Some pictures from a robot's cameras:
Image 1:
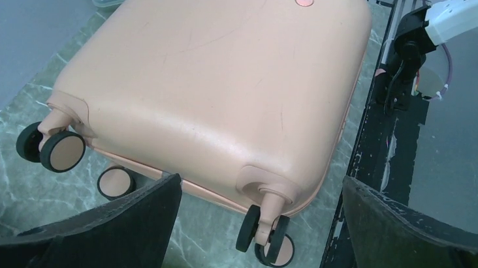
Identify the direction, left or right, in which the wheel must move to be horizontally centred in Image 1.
right
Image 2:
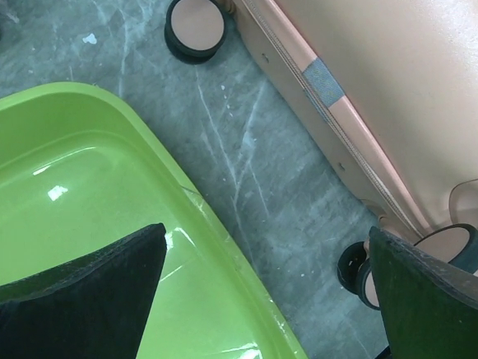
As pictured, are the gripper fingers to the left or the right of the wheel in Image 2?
left
